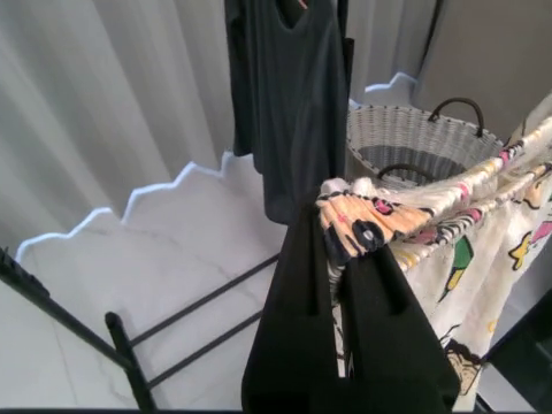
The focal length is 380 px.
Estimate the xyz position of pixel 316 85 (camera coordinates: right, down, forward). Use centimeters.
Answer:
(6.8, -20.0, 61.6)

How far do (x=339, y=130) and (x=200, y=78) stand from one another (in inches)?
31.77

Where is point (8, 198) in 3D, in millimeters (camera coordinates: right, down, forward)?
(-866, -28, 1250)

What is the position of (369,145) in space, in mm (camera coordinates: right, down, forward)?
(300, -196, 1182)

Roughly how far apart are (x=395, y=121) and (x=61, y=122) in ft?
3.306

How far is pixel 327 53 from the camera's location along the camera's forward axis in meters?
0.579

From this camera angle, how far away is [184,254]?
4.387ft

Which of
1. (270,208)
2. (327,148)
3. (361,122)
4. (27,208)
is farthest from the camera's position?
(27,208)

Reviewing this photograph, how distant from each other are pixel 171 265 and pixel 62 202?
17.70 inches

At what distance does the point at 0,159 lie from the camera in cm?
115.2

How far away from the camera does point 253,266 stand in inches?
50.49

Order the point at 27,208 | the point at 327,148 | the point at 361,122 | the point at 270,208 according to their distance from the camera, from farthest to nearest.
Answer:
the point at 27,208 → the point at 361,122 → the point at 270,208 → the point at 327,148

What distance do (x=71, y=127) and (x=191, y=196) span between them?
1.586ft

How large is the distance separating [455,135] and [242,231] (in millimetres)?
780

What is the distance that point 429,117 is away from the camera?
102.9 cm

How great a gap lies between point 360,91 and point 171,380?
4.753 ft

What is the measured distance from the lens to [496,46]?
1.415 m

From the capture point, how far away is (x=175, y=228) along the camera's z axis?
4.637ft

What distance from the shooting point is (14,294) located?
4.176 feet

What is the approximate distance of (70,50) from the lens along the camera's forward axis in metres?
1.073

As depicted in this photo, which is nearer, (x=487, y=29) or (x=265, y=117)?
(x=265, y=117)

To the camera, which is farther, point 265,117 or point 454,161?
point 454,161

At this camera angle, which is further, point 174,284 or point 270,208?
point 174,284
